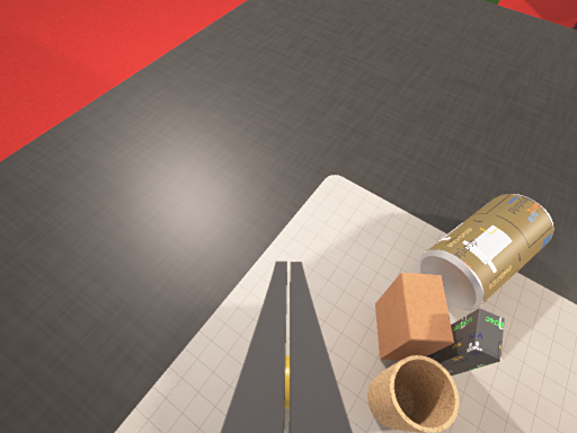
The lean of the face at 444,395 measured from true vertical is 1°.
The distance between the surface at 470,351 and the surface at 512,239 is 13 centimetres.
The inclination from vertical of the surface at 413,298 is 90°.
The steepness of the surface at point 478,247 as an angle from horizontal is 9°.
